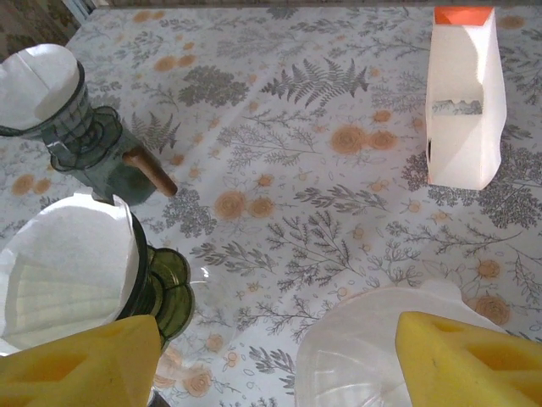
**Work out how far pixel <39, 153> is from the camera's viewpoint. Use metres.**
0.547

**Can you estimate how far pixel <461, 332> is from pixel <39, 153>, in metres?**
0.652

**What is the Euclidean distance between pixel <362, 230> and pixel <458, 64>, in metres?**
0.210

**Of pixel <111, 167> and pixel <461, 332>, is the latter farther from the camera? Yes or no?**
No

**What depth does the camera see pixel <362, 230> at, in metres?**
0.368

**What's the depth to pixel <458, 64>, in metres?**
0.358

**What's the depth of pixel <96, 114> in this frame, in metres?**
0.390

